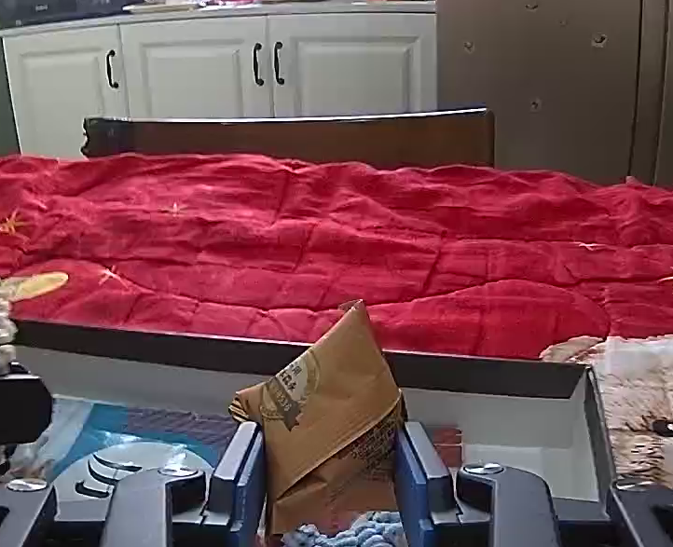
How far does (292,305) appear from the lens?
0.379 m

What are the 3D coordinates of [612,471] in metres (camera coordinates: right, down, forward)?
(0.087, 0.062, 0.200)

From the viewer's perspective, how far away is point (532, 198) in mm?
480

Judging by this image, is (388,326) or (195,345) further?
(388,326)

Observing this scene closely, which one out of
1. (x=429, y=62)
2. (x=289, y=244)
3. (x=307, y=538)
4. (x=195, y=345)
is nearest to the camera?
(x=307, y=538)

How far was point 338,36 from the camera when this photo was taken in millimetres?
1689

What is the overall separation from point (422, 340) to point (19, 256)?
289 mm

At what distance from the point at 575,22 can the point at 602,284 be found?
98.8cm

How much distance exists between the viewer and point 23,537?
72 millimetres

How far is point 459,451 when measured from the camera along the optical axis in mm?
258

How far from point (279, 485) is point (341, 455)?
0.014 m

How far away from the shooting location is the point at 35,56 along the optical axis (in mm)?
1918

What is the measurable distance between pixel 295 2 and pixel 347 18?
14.9cm

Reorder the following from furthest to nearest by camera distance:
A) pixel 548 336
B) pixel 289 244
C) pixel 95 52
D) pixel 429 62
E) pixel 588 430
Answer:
1. pixel 95 52
2. pixel 429 62
3. pixel 289 244
4. pixel 548 336
5. pixel 588 430

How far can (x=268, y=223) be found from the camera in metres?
0.465

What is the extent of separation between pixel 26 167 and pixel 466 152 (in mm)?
419

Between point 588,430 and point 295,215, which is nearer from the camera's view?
point 588,430

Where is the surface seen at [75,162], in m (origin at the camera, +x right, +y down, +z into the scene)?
(-0.232, -0.099, 0.586)

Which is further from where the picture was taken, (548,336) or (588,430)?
(548,336)

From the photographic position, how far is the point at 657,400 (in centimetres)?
28.3

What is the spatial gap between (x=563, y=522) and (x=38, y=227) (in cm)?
47.6

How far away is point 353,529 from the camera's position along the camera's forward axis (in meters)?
0.211

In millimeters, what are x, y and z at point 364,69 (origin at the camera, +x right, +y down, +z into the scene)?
(72, -514, 1702)
